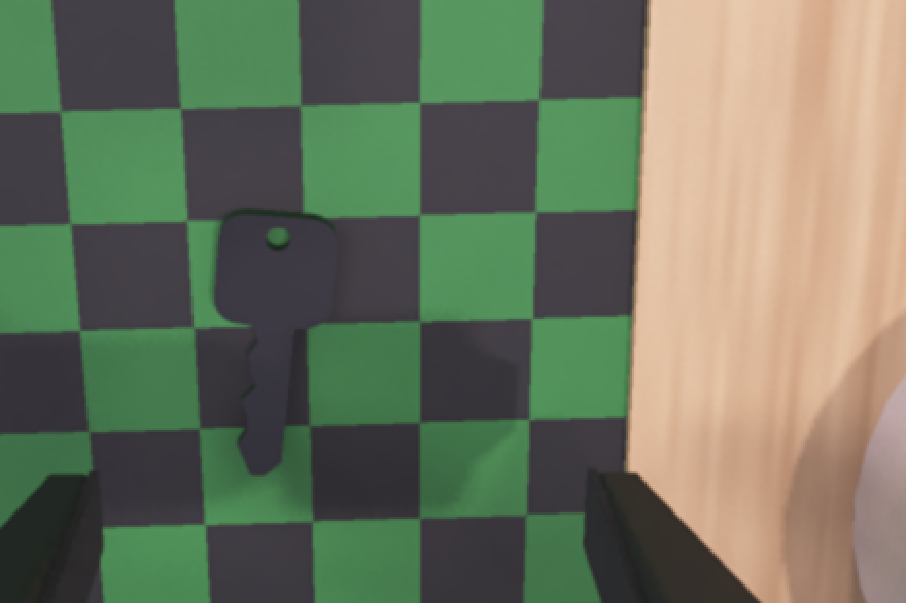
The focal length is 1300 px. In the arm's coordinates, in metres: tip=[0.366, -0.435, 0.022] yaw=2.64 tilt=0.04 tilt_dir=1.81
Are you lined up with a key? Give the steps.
Key: at (274, 309)
Where the gripper would land: (336, 390)
Offset right in the image: about -0.010 m
Offset up in the image: about 0.017 m
Image right, in the arm's axes = (cos(yaw), sin(yaw)) = (cos(2.64), sin(2.64)) = (-0.877, 0.481)
Image up, in the arm's axes = (-sin(yaw), cos(yaw)) = (-0.481, -0.877)
Move = offset right * image right + offset up * image up = -0.010 * (-0.877, 0.481) + 0.017 * (-0.481, -0.877) = (0.001, -0.020) m
Goal = tip + move = (0.366, -0.435) + (0.001, -0.020) = (0.367, -0.455) m
Length of the move = sqrt(0.001^2 + (-0.020)^2) = 0.02002 m
Lined up (within 0.02 m)? 0.02002 >= 0.02, so no
